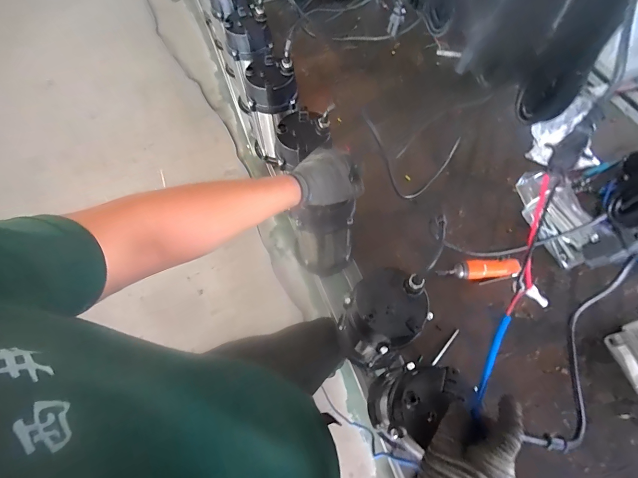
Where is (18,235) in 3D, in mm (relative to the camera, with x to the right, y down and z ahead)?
(-251, -3, 279)

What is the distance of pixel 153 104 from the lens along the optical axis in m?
2.227

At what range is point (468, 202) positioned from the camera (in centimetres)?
85.6

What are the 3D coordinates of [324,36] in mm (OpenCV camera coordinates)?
(19, -684, 1127)

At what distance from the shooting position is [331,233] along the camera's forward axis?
74.2 centimetres

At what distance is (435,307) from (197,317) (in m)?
1.141

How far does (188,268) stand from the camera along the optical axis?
1.645 m

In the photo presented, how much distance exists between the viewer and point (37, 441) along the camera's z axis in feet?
0.639

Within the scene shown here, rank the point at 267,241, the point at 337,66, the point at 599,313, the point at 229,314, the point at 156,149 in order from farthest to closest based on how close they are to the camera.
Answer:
the point at 156,149
the point at 267,241
the point at 229,314
the point at 337,66
the point at 599,313

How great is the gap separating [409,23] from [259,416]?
31.03 inches

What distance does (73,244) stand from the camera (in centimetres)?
31.0

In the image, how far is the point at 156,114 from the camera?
2.275 m

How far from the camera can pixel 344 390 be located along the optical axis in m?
1.375

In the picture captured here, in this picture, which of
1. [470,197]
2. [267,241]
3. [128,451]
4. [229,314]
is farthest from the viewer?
[267,241]

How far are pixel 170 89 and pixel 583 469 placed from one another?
2502 mm

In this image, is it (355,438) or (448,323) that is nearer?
(448,323)

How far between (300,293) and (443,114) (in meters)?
0.917

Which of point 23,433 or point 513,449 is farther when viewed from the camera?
point 513,449

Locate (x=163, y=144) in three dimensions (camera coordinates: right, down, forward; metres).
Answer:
(-1.112, -0.674, 2.391)

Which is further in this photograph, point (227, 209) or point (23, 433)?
point (227, 209)

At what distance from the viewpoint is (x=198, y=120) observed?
2.235m

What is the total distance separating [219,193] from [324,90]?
31.00 inches

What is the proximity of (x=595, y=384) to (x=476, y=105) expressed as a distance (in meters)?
0.749
